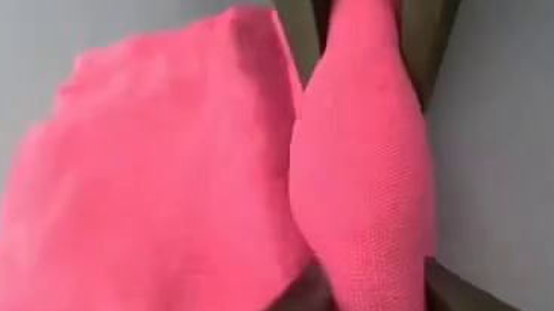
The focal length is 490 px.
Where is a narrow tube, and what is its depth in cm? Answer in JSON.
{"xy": [365, 184], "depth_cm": 9.2}
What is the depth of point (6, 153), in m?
0.18
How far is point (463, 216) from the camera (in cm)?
11.7
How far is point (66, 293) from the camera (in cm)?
12.8
